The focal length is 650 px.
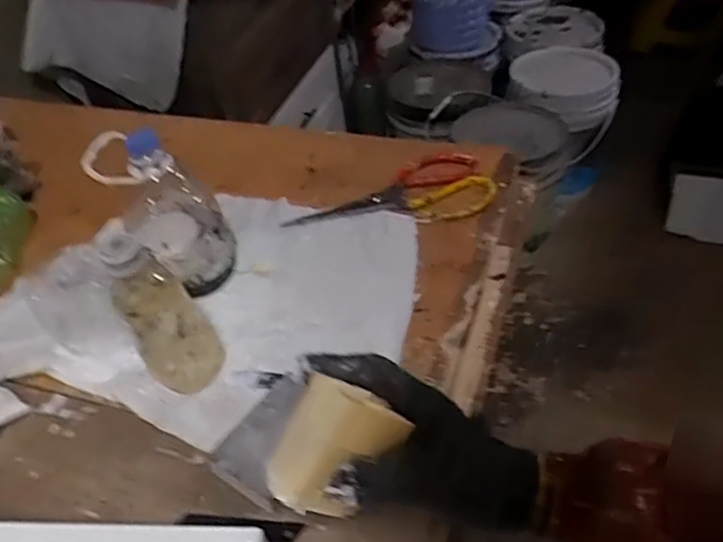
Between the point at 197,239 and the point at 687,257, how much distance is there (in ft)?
4.766

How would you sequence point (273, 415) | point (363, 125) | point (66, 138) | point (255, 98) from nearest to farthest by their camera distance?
point (273, 415)
point (66, 138)
point (255, 98)
point (363, 125)

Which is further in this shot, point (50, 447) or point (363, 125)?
point (363, 125)

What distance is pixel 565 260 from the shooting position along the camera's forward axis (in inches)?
67.39

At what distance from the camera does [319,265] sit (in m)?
0.672

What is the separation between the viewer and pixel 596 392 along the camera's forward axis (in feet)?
5.123

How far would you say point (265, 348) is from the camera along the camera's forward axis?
0.610 meters

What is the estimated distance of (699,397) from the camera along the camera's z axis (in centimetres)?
169.8

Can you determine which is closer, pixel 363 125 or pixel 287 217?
pixel 287 217

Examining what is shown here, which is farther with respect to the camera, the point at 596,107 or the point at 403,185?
the point at 596,107

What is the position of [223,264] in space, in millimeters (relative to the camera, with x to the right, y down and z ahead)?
(-141, -6, 665)

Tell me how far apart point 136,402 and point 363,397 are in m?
0.284

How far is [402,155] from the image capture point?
824mm

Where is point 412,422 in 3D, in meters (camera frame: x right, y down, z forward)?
(0.030, 0.089, 0.381)

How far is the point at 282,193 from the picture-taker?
2.638 ft

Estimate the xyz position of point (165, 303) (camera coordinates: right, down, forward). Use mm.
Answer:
(-155, 26, 512)

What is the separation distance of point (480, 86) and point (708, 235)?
77.7 cm

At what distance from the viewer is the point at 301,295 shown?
642 millimetres

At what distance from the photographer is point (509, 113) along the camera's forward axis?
5.530 ft

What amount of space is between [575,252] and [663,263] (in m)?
0.233

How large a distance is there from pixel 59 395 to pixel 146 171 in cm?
21.9

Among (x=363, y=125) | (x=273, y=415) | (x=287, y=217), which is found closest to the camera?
(x=273, y=415)

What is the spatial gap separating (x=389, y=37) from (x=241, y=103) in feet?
3.441
